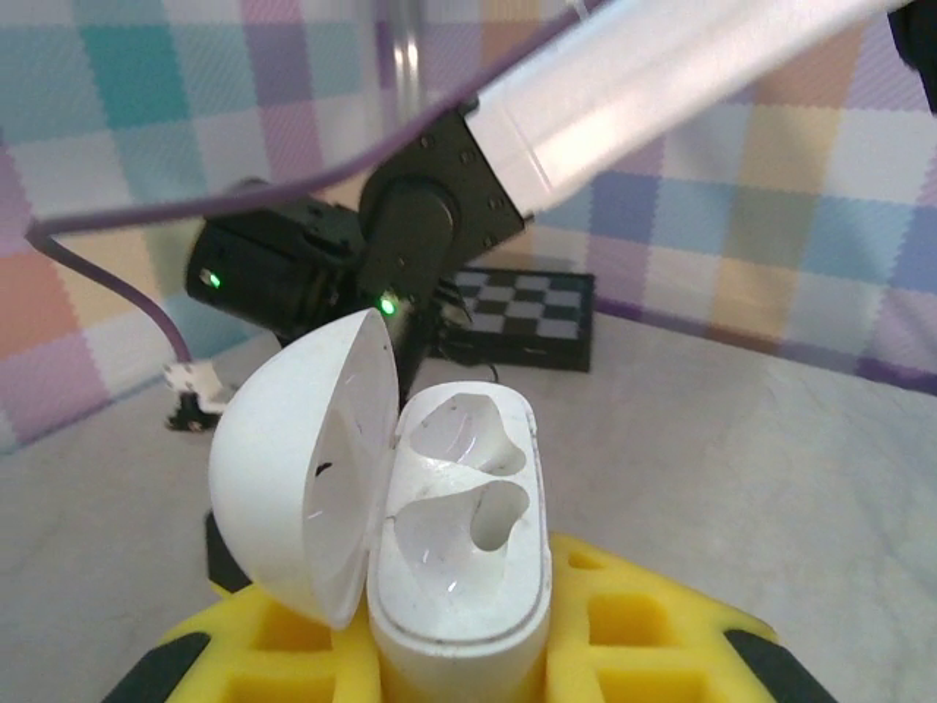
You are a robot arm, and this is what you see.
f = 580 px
(1) Suppose the image were accidentally flipped top-to-bottom. On which side of centre would the lid then be, right or left? Format: JSON
Solution: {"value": "left"}
(2) To slide the lid toward the centre of the photo, which side of it should you push on, right or left? Format: JSON
Solution: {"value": "left"}
